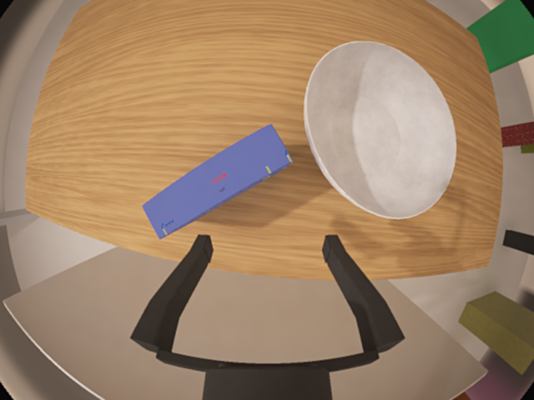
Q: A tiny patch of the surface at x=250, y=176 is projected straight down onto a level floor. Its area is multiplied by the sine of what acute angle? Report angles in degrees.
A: 90 deg
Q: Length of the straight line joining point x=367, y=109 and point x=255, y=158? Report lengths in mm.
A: 220 mm
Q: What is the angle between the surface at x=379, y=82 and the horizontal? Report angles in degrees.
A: 43 deg
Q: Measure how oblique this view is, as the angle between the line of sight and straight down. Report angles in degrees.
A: 5 deg
